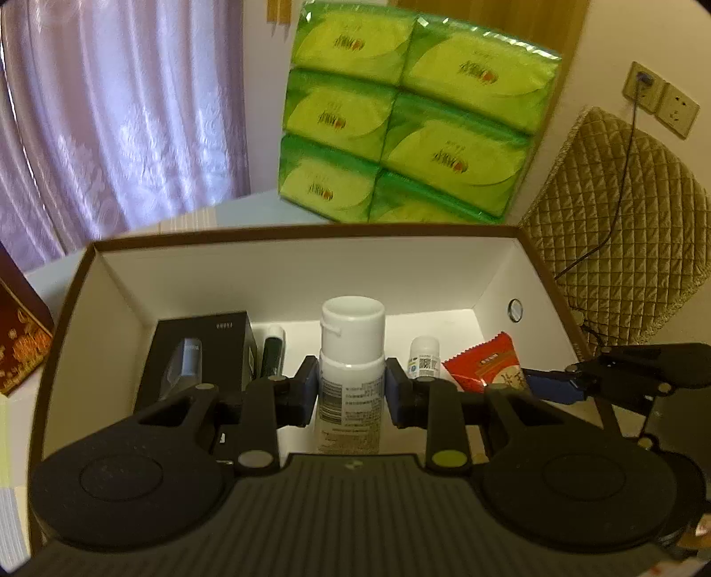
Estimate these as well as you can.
Is it the case that the open box at pixel column 285, row 275 lies farther from the camera than the white-capped bottle at pixel column 352, row 355? Reply YES or NO.
YES.

Need to know the nearer one: point column 190, row 223 or point column 462, row 328.
Point column 462, row 328.

Compute the depth difference, point column 429, row 288 minus point column 165, row 266. Roughly is fine.
7 cm.

Range to point column 269, row 338? Roughly is fine.
27 cm.

